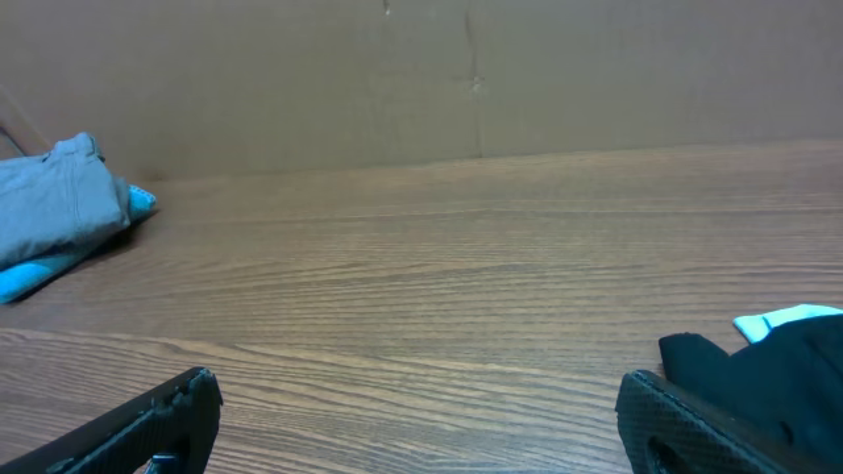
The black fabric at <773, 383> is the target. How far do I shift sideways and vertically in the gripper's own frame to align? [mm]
204 mm to the right, 107 mm down.

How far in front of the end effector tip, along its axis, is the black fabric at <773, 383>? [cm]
11.5 cm.

